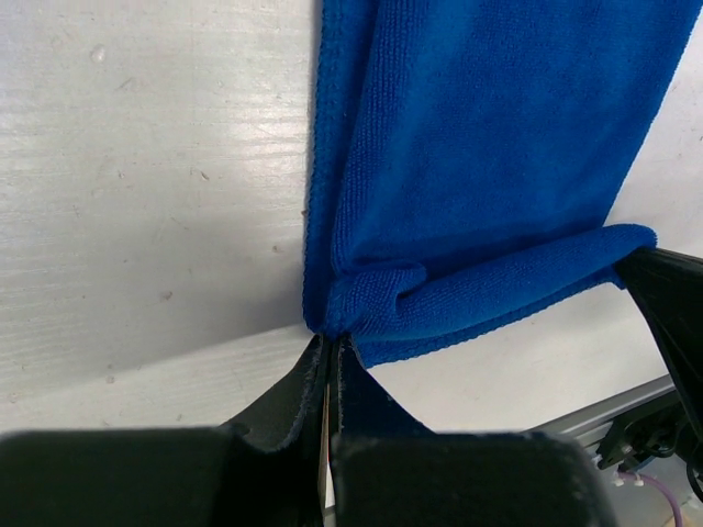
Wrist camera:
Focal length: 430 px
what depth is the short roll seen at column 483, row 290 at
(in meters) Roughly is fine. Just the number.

0.16

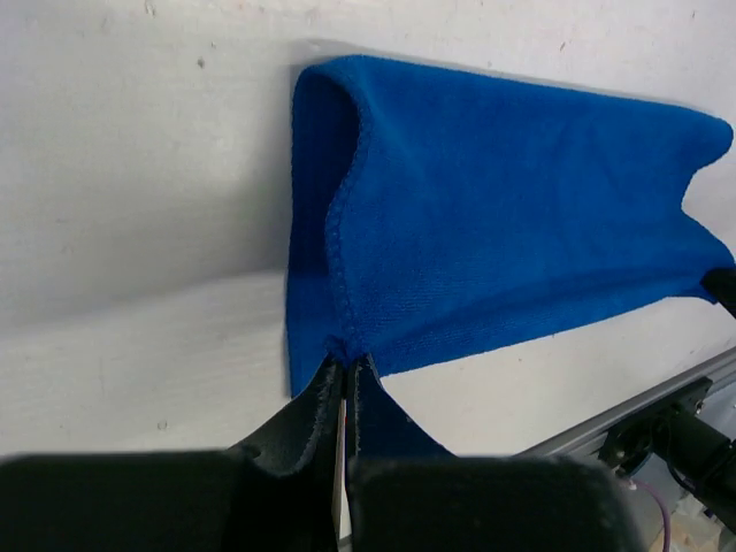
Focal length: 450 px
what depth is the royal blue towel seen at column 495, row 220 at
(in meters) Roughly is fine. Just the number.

0.21

